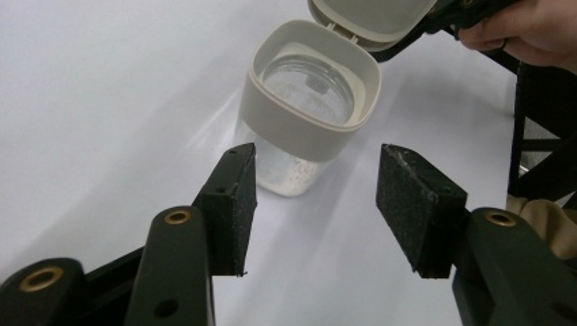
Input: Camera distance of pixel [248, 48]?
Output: around 30.6 centimeters
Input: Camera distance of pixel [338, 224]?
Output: around 24.2 centimeters
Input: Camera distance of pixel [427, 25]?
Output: around 21.0 centimeters
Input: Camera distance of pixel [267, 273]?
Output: around 21.0 centimeters
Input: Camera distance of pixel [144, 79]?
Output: around 25.6 centimeters
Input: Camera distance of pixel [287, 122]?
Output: around 15.9 centimeters
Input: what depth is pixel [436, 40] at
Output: around 40.4 centimeters
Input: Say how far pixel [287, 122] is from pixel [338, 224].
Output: around 11.7 centimeters
